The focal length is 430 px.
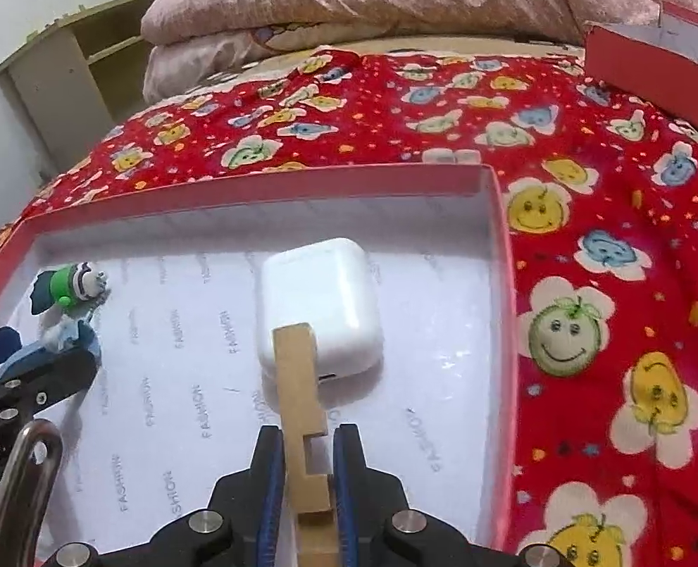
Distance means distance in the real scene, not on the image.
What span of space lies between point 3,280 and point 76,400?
0.406ft

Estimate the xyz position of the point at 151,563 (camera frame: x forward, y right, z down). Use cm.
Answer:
(5.7, -3.4, 4.8)

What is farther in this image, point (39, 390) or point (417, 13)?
point (417, 13)

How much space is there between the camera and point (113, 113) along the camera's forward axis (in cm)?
121.8

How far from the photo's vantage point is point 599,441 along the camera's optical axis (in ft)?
0.367

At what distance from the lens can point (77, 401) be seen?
0.529 feet

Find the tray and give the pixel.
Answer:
(496,290)

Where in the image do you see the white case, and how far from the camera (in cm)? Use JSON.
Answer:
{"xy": [321, 304], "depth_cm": 14.2}

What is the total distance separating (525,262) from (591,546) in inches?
4.24

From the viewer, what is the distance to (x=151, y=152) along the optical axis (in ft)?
1.181

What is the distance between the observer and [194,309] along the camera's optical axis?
182 mm

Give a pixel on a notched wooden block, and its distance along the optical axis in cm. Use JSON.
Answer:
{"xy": [303, 410], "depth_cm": 11.2}

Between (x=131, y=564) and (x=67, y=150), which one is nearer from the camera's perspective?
(x=131, y=564)

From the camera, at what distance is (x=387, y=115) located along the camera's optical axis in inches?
11.98

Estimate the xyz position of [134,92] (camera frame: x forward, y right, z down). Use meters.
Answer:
(1.330, -0.760, -0.718)

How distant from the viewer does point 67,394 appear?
0.487 feet

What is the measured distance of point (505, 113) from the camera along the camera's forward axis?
27.6 centimetres

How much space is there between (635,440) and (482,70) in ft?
1.165

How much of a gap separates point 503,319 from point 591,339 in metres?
0.037

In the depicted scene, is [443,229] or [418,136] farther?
[418,136]
